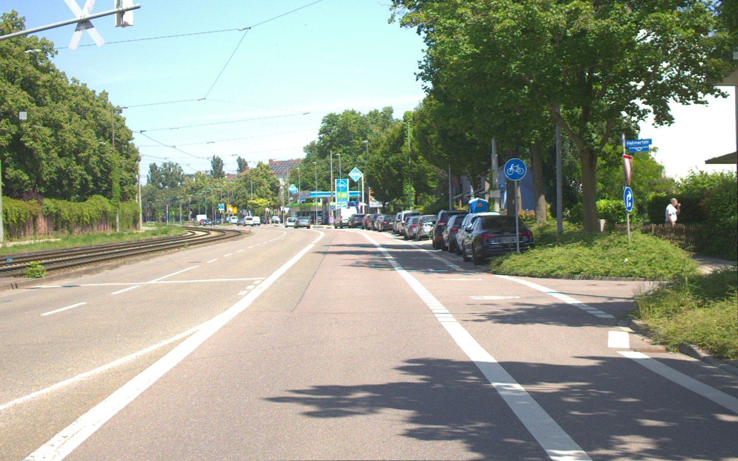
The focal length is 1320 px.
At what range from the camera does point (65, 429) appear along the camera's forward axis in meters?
9.37

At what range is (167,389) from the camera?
11.4m

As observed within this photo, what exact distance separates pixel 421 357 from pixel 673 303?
4989 mm

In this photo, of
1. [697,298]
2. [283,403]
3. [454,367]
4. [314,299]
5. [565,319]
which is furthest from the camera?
[314,299]

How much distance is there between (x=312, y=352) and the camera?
1461 centimetres

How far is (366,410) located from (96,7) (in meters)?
19.6

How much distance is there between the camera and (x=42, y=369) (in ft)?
43.6

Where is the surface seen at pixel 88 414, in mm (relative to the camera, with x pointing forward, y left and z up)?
(10027, 2113, -1430)

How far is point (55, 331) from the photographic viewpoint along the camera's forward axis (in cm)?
1789

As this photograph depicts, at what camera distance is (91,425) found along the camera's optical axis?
31.1 ft

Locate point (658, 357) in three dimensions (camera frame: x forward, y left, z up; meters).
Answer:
(14.72, -3.26, -1.46)

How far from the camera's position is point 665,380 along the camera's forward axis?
12573mm

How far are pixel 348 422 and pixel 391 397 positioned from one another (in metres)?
1.46

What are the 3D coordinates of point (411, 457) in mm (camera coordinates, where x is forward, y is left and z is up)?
(8321, -287, -1455)

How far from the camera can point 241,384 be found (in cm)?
1173

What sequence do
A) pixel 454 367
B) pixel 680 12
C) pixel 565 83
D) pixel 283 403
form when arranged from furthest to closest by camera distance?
1. pixel 565 83
2. pixel 680 12
3. pixel 454 367
4. pixel 283 403

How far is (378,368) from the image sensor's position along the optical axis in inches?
519

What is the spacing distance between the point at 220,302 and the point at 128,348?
7.83 m

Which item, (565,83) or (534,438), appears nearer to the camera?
(534,438)

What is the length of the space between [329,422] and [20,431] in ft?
7.21

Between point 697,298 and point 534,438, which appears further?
point 697,298

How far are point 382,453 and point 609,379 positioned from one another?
184 inches

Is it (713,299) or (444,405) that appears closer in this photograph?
(444,405)
